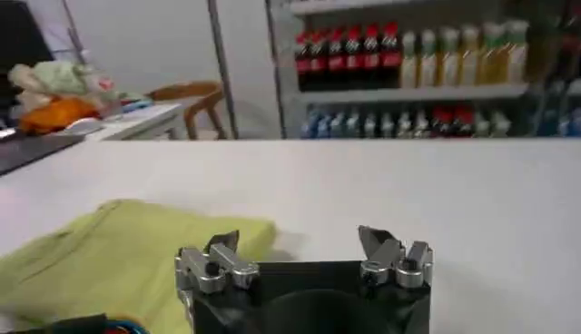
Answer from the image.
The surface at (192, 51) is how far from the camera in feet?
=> About 6.7 feet.
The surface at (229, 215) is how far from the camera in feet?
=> About 1.3 feet.
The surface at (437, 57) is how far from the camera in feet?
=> About 3.7 feet.
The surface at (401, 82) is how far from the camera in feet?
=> About 4.0 feet.
